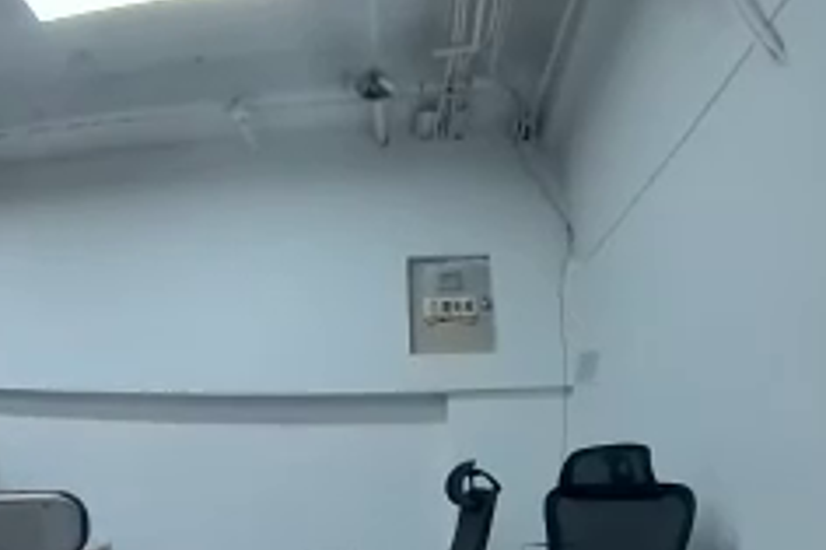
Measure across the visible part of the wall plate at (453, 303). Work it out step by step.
True size ≈ 52.9 cm
Edge pixels: (449, 259), (453, 353)
Size in pixels = √((453 - 449)² + (353 - 259)²) = 94 px
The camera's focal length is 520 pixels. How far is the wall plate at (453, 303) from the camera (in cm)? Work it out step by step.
Depth = focal length · true size / size in pixels = 520 · 52.9 / 94 = 292.6 cm
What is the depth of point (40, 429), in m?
2.903
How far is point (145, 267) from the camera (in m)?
3.033
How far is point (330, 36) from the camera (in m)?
2.659
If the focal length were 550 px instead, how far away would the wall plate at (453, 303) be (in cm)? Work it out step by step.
Depth = focal length · true size / size in pixels = 550 · 52.9 / 94 = 309.5 cm
